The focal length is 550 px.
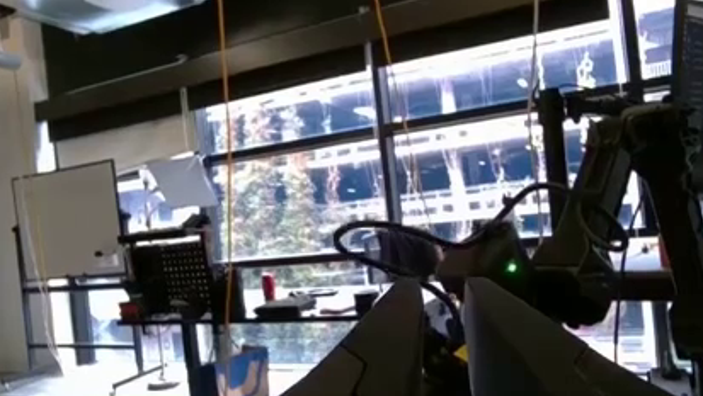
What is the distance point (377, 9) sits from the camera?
3466 millimetres

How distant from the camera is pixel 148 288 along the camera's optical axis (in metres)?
2.664

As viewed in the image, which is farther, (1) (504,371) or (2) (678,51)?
(2) (678,51)

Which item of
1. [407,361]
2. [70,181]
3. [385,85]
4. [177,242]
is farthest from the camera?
[70,181]

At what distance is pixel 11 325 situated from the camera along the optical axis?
470.8 cm

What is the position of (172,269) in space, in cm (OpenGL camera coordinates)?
(-82.9, -33.4, -259.8)

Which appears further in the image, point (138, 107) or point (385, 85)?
point (138, 107)

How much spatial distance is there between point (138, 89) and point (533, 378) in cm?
466.0

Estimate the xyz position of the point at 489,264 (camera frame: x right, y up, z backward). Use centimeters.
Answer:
(10.7, -5.1, -42.0)

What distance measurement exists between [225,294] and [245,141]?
1791mm

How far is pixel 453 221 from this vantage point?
11.667ft

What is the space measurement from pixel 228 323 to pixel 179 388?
171.4 cm

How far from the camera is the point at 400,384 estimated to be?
6.5 centimetres

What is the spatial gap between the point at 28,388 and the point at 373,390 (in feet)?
16.835

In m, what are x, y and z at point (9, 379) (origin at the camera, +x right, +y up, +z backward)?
(-2.771, -1.480, -4.535)

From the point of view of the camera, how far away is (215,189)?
4178mm

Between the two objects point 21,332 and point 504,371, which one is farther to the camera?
point 21,332

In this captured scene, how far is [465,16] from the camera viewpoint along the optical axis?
3.281 metres

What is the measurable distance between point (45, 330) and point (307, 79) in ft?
10.000

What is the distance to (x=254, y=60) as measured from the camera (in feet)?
12.754

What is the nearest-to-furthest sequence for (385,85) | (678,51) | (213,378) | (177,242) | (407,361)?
(407,361), (678,51), (177,242), (213,378), (385,85)

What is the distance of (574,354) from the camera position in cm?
7.0

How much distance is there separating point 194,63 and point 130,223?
1.303 m
